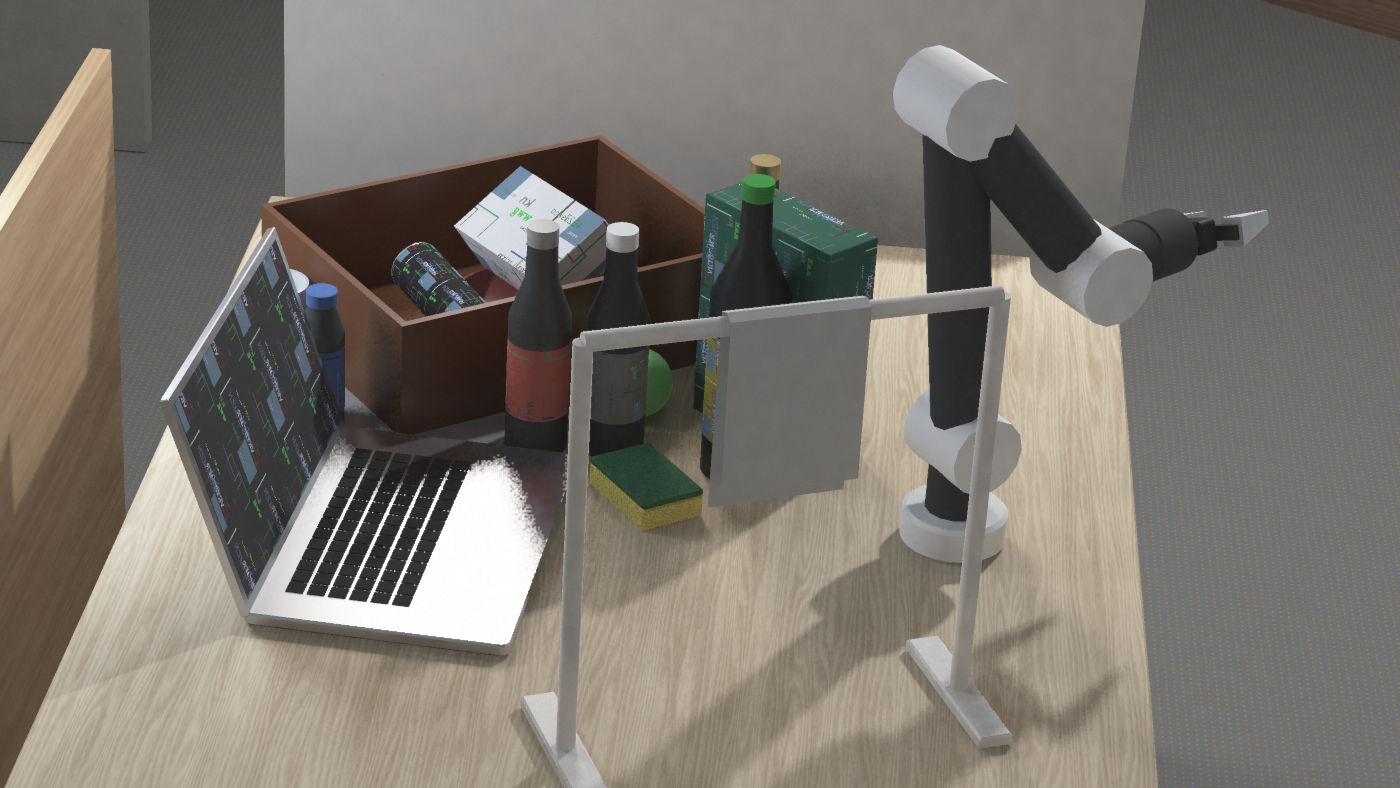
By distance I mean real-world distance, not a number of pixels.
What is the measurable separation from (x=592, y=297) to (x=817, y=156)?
22.62 inches

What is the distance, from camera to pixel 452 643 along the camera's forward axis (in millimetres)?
2857

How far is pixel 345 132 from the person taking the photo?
376.5 cm

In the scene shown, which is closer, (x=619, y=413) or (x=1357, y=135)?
(x=619, y=413)

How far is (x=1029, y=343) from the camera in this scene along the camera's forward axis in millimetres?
3438

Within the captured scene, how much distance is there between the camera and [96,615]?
2.883 metres

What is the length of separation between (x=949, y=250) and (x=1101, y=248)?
0.431ft

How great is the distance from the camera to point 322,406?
3.128m

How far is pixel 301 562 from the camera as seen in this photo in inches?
116.17

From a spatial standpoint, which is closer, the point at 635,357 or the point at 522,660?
the point at 522,660

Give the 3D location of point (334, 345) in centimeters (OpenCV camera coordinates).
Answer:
(-34.6, -4.6, 315.1)

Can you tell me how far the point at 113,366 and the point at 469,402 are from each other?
0.688 meters

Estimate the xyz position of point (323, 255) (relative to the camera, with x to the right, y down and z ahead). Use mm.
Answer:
(-368, -136, 3254)

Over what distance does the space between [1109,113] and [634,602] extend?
3.361 feet

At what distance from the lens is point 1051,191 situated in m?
2.862

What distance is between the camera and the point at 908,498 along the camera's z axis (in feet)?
10.070

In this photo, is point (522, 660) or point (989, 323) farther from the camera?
point (522, 660)

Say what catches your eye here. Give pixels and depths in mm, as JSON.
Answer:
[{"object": "bottle", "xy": [623, 365], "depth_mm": 3124}, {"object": "box", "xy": [507, 230], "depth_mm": 3336}]
